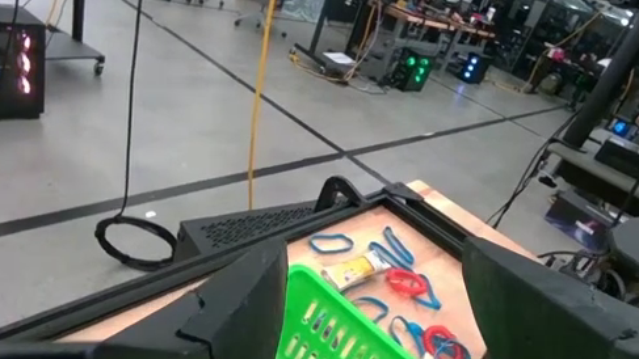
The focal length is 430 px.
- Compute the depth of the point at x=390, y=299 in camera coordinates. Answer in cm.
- About 54.5 cm.
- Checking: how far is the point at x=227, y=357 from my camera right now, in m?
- Its depth is about 0.065 m.
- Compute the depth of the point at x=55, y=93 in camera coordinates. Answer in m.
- Around 2.475 m.
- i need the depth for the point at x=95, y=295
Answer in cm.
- That's 40.7 cm.
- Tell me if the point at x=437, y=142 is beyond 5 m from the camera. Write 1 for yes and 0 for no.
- 0
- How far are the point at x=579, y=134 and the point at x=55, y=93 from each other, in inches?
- It's about 103.4 in.
